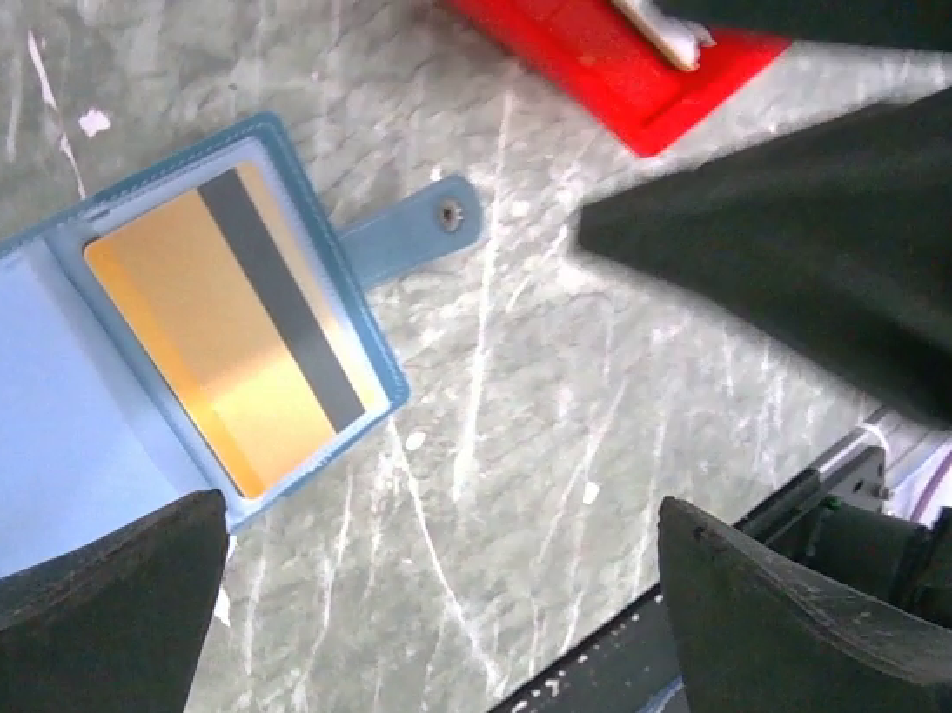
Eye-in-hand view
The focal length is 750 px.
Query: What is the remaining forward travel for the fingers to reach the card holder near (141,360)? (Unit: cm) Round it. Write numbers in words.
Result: Six centimetres
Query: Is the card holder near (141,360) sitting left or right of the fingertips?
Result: Left
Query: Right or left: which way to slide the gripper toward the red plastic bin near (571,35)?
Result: Right
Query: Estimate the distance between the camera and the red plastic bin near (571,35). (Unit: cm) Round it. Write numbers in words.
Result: Twenty-four centimetres
